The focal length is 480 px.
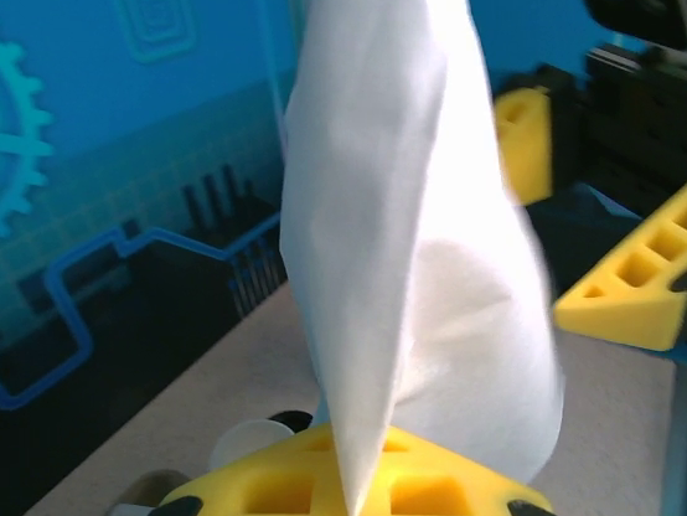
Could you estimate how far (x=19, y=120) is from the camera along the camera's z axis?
1.773 feet

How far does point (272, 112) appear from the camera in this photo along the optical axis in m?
0.870

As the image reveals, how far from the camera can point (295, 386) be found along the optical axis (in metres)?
0.775

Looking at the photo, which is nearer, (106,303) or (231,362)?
(106,303)

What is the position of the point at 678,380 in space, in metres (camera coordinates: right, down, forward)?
(0.507, 0.185, 0.714)

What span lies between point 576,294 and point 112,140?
0.631 m

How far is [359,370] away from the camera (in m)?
0.065

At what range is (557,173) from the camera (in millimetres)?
229

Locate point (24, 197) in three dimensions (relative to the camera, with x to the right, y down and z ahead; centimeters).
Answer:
(-37.2, -7.0, 56.2)

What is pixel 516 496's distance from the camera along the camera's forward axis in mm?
62

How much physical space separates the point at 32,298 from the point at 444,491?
25.88 inches

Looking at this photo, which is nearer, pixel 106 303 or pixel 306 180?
pixel 306 180

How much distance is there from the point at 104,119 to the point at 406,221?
0.662 metres

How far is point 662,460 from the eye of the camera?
1.989 feet

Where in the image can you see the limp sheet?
(422, 282)

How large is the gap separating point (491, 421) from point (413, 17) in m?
0.094

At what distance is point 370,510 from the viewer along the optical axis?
0.060 meters

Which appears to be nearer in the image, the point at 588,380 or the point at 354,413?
the point at 354,413
